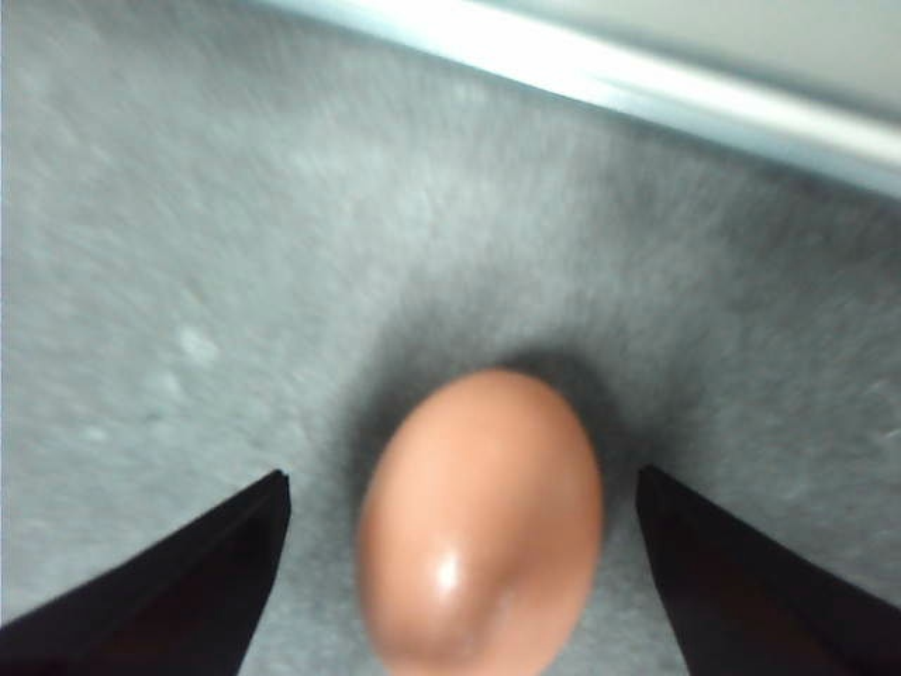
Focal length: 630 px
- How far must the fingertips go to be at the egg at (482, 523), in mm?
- Roughly 17 millimeters.
